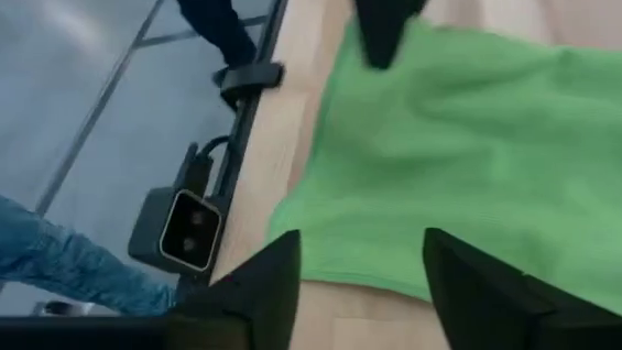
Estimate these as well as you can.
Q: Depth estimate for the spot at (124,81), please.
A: The spot at (124,81) lies at roughly 2090 mm from the camera.
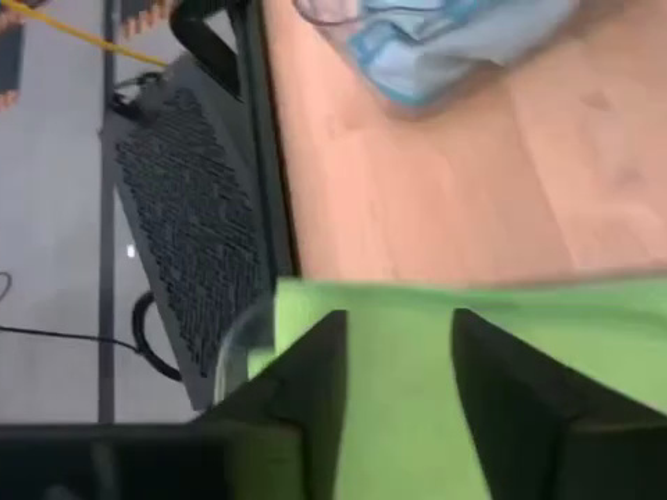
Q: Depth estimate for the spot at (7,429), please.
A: The spot at (7,429) lies at roughly 37 mm from the camera.
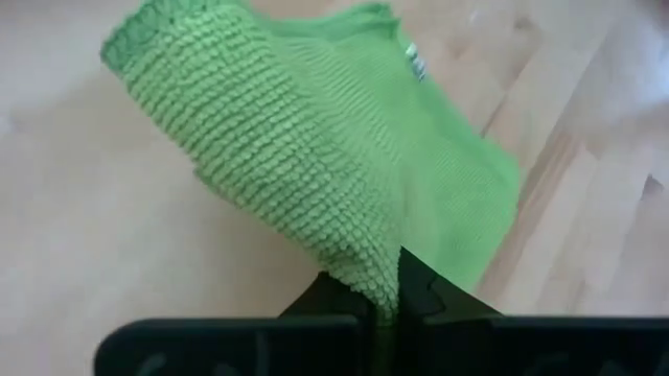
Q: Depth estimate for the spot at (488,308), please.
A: The spot at (488,308) lies at roughly 61 mm from the camera.
